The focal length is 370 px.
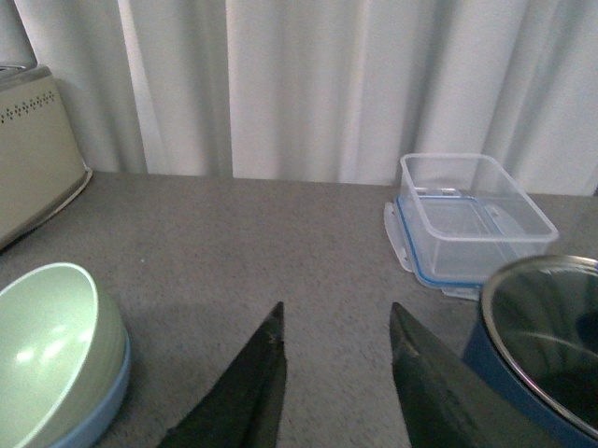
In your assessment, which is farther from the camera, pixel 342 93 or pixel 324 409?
pixel 342 93

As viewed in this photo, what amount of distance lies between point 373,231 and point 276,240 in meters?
0.13

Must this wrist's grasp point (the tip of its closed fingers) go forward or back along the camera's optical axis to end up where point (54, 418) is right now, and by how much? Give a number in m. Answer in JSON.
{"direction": "forward", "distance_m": 0.101}

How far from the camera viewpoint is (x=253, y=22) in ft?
1.62

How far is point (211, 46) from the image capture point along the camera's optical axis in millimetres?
543

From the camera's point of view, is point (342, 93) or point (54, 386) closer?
point (54, 386)

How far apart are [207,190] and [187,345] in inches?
12.17

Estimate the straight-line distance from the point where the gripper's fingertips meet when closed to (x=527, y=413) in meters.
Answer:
0.20

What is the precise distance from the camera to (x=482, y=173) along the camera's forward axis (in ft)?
1.82

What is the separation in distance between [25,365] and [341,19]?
1.708 feet

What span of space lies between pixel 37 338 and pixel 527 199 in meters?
0.51

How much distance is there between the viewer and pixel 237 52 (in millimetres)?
515

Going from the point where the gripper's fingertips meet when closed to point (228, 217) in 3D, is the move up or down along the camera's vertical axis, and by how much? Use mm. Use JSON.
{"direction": "up", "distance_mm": 37}

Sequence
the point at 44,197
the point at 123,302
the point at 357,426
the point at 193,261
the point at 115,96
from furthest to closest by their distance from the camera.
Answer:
1. the point at 115,96
2. the point at 44,197
3. the point at 193,261
4. the point at 123,302
5. the point at 357,426

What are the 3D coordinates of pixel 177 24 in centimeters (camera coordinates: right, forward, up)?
(-16.7, 50.5, 27.9)

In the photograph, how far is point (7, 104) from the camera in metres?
0.44

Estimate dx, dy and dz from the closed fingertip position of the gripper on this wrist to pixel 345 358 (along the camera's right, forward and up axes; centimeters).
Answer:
(3.3, 23.0, -9.4)

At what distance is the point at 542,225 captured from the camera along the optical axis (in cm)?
38.9

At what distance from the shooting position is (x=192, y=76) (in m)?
0.55

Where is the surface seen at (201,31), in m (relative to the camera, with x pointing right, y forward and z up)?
(-0.141, 0.529, 0.283)

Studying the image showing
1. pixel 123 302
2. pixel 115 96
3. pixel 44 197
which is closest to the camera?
pixel 123 302

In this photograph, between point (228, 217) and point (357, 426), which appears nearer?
point (357, 426)

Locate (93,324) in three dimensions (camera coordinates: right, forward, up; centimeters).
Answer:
(-12.6, 22.6, -5.9)

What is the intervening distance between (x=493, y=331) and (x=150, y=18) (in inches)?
21.19

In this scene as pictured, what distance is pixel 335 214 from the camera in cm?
54.0

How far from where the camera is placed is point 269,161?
61.7cm

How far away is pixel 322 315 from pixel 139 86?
437 millimetres
